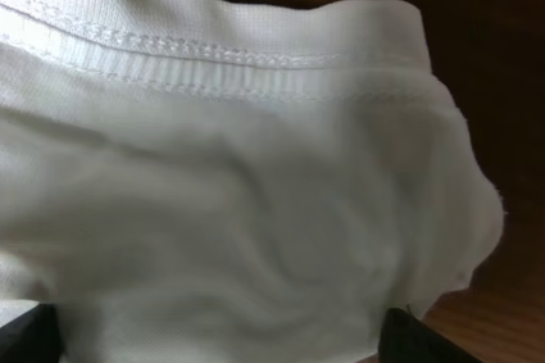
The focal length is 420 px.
left-right and up-down from the gripper axis to the white cloth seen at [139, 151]:
Left: 0.02m / up: 0.04m.
camera range to the white cloth:
0.09m.
